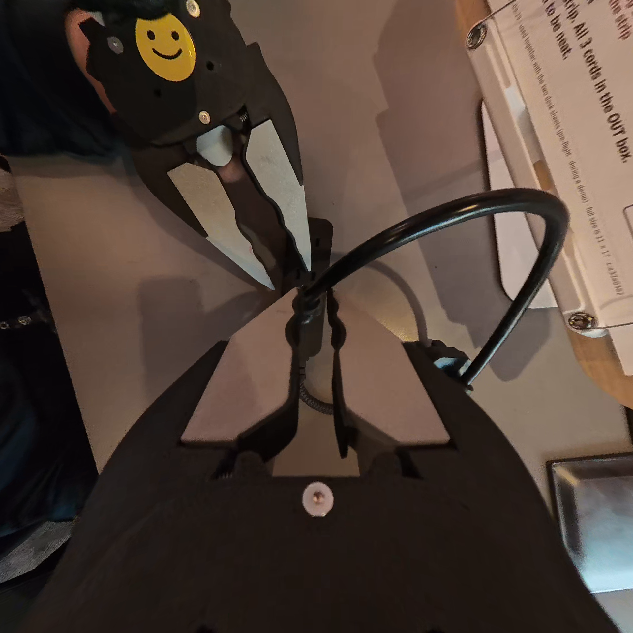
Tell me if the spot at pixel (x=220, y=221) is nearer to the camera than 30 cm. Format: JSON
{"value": true}

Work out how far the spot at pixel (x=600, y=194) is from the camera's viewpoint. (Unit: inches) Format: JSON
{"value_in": 6.0}

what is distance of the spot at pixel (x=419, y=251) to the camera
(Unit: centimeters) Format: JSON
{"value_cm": 25.4}

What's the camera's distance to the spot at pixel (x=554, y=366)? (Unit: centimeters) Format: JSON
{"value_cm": 25.3}

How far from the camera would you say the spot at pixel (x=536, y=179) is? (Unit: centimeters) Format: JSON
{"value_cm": 16.1}

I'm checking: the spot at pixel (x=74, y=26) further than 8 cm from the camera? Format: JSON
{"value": true}

